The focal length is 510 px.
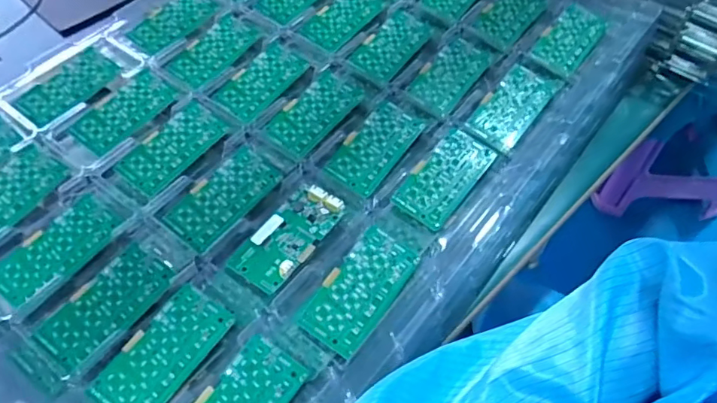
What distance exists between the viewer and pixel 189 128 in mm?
475

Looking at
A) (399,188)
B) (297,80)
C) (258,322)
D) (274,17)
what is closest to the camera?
(258,322)

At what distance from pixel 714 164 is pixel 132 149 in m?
1.522

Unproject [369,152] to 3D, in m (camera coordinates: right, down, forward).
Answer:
(0.010, -0.042, 0.448)

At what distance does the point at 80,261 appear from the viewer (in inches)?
15.86

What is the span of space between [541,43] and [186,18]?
37.5 centimetres

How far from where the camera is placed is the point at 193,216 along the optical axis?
42.0 centimetres

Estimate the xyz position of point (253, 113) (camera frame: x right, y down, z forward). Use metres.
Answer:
(-0.095, -0.080, 0.486)

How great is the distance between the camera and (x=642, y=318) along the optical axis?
0.254m

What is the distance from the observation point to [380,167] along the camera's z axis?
17.38 inches

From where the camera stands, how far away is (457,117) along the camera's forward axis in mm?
465

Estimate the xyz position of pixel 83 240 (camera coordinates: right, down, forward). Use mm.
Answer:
(-211, 31, 410)

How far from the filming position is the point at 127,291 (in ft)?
1.248

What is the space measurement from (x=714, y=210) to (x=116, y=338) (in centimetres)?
152.1

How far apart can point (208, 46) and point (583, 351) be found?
18.00 inches

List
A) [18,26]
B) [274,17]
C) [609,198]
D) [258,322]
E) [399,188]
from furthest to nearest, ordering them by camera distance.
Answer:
[609,198] > [18,26] > [274,17] > [399,188] > [258,322]

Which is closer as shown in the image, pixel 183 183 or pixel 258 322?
pixel 258 322

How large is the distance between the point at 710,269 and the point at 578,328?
7.3 centimetres

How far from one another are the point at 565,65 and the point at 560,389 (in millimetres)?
353

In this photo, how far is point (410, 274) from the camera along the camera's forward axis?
37.8cm

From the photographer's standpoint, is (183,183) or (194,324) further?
(183,183)

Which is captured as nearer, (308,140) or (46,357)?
(46,357)

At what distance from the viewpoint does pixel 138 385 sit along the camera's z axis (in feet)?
1.119
